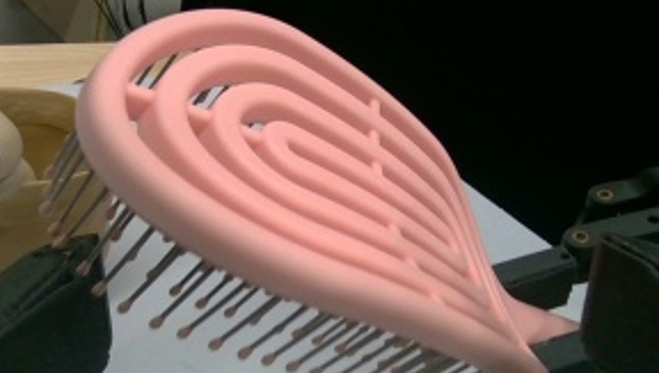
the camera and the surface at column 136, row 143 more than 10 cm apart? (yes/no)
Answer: no
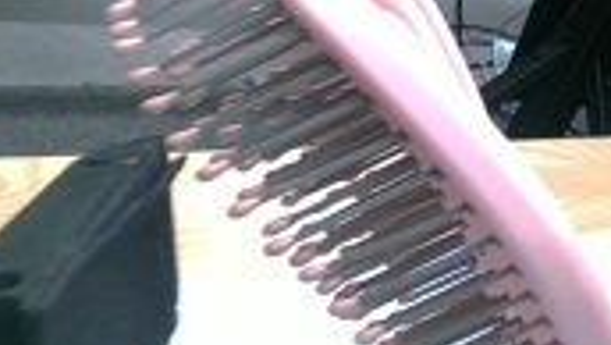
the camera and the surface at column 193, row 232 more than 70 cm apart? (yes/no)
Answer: no
